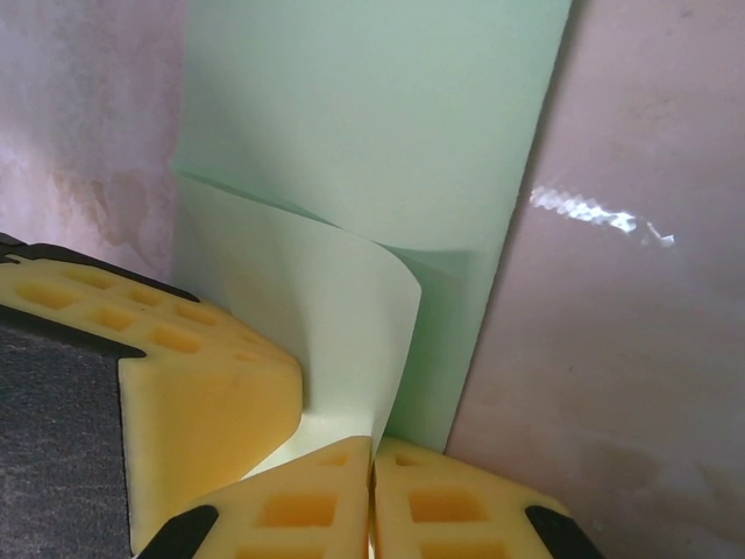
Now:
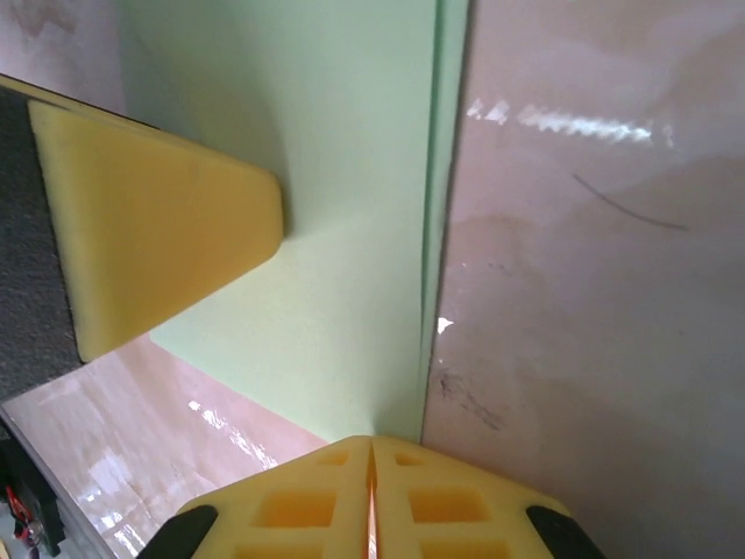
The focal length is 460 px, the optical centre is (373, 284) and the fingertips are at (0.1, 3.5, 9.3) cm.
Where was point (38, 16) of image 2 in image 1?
[119, 235]
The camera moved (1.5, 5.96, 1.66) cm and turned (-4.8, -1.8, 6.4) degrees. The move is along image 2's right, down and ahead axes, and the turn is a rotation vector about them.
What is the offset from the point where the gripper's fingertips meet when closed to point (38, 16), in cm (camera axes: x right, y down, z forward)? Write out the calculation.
Same point in image 1: (119, 235)
Lens distortion: small
Without the rotation = (119, 235) rotated by (4.8, 1.8, -6.4) degrees = (129, 225)
Parallax in y = 225 − 16 = 209 px
Pixels from centre = 225 − 284 = -59 px
Depth = (focal length × move down − pixels from centre × move ahead) ÷ parallax = (460 × 5.96 − (-59) × 1.66) ÷ 209 = (2741.6 − (-97.94)) ÷ 209 = 2839.54 ÷ 209 = 13.6 cm
Right of the camera = (x − centre x) × depth ÷ focal length = (38 − 373) × 13.6 ÷ 460 = -9.9 cm
Down from the camera = (y − centre y) × depth ÷ focal length = (16 − 284) × 13.6 ÷ 460 = -7.9 cm
Offset = (right, down, depth) − fingertips = (-9.9, -7.9, 13.6) − (0.1, 3.5, 9.3) = (-10.0, -11.4, 4.3) cm
Is that point where the fingertips would close? no
